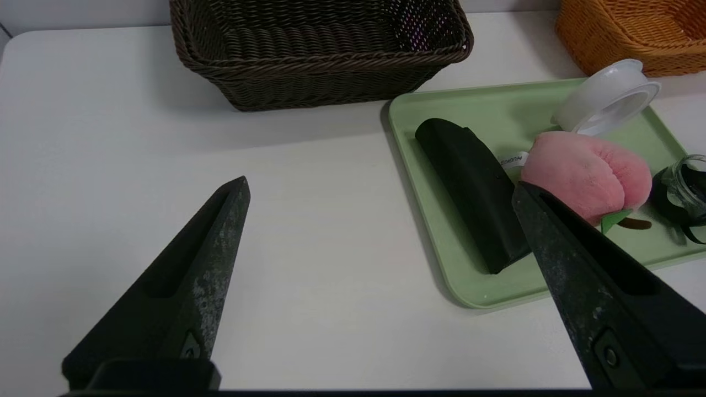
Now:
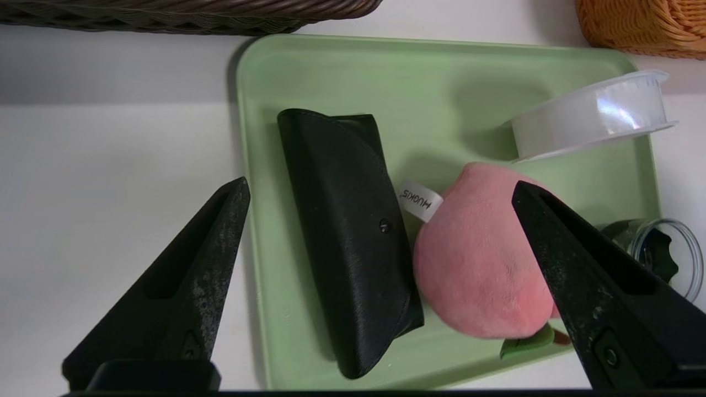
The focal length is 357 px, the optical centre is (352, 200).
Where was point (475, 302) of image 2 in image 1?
[571, 191]
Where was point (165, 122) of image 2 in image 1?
[353, 144]
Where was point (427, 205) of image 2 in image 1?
[519, 158]
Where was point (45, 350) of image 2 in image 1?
[312, 266]
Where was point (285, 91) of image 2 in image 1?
[414, 122]
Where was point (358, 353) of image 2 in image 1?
[505, 243]
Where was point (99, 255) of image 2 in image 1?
[332, 213]
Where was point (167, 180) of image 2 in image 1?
[360, 173]
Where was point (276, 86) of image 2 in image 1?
[408, 120]
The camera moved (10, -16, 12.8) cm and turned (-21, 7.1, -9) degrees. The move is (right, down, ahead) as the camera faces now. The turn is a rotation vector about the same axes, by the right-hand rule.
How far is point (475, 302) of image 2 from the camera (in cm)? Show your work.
Same point in image 1: (571, 191)
Lens distortion: small
Corrected for the turn = (571, 191) rotated by (21, -7.1, 9) degrees = (534, 91)
Shift in y = 91 - 302 = -211 px
Pixels from centre = 91 - 200 = -109 px
Depth = (focal length * move down - pixels from centre * move ahead) / shift = (357 * (-16) - (-109) * 12.8) / (-211) = (-5712 - (-1395.2)) / (-211) = -4316.8 / (-211) = 20.5 cm
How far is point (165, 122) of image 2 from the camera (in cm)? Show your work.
Same point in image 1: (353, 144)
Lens distortion: small
Corrected for the turn = (353, 144) rotated by (21, -7.1, 9) degrees = (327, -9)
Shift in x = 327 - 165 = 162 px
Pixels from centre = 327 - 352 = -25 px
Depth = (focal length * move right - pixels from centre * move ahead) / shift = (357 * 10 - (-25) * 12.8) / 162 = (3570 - (-320)) / 162 = 3890 / 162 = 24.0 cm
